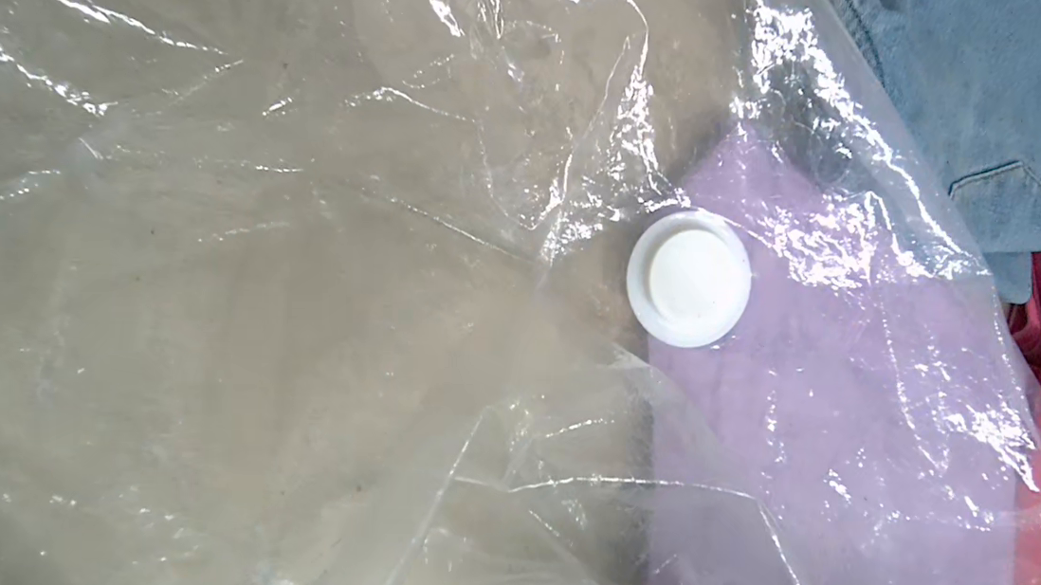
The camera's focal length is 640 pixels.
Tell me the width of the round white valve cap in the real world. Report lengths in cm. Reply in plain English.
I'd put it at 5.8 cm.
